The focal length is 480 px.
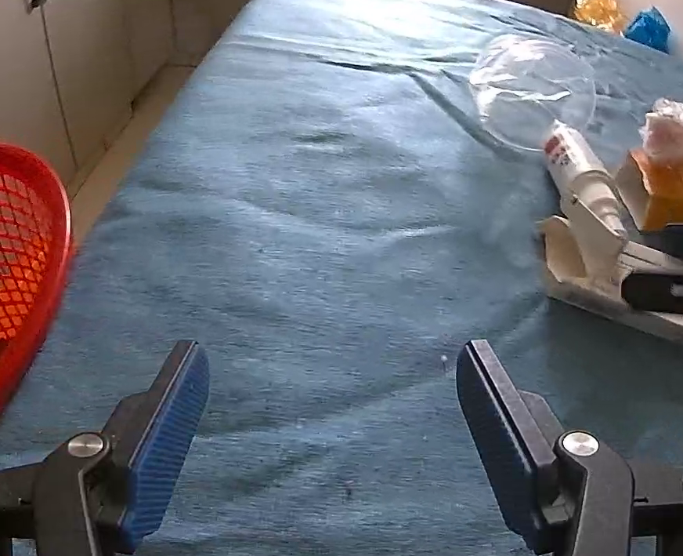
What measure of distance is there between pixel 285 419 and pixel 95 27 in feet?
4.270

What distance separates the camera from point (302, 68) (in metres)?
0.310

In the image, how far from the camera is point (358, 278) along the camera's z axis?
0.201 meters

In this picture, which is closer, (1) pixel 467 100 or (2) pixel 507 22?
(1) pixel 467 100

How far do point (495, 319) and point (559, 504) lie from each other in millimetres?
132

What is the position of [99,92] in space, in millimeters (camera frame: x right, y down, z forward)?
(-691, -508, 1166)

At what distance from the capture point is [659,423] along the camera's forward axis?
17.0cm

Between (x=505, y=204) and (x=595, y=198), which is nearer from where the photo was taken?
(x=595, y=198)

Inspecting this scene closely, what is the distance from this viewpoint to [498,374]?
3.93 inches

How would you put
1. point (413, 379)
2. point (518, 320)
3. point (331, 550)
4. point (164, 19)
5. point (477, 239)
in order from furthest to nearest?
point (164, 19) > point (477, 239) > point (518, 320) > point (413, 379) > point (331, 550)

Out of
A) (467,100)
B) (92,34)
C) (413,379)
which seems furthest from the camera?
(92,34)

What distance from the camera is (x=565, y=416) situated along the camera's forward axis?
0.558 ft

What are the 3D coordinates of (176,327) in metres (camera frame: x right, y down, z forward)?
(-0.061, 0.019, 0.172)

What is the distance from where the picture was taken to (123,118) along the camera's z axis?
1369 mm

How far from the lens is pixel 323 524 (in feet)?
0.445

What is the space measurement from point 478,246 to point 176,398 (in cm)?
16.7

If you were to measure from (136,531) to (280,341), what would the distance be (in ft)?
0.362

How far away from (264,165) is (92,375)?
0.135m

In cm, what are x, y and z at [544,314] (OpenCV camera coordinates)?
(9.0, 1.8, 20.1)

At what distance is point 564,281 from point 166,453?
0.179m

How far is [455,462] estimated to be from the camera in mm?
155

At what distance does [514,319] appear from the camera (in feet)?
0.647
